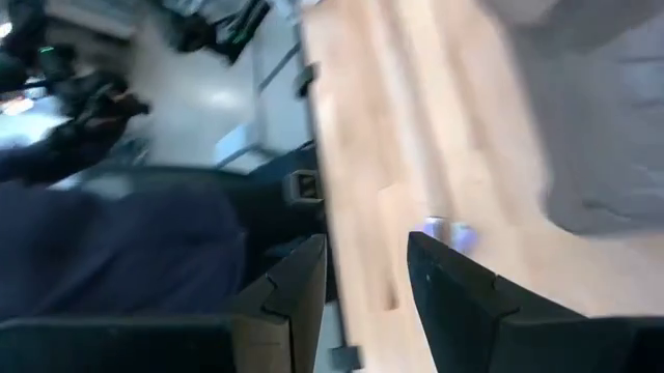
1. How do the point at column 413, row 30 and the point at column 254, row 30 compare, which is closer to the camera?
That's the point at column 413, row 30.
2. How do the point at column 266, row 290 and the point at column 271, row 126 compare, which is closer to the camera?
That's the point at column 266, row 290.
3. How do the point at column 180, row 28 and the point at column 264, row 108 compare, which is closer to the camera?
That's the point at column 180, row 28.
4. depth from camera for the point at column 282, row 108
2160 mm or so.
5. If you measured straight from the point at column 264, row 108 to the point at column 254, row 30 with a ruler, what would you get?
That's roughly 1655 mm.
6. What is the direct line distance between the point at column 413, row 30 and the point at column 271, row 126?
~1956 mm
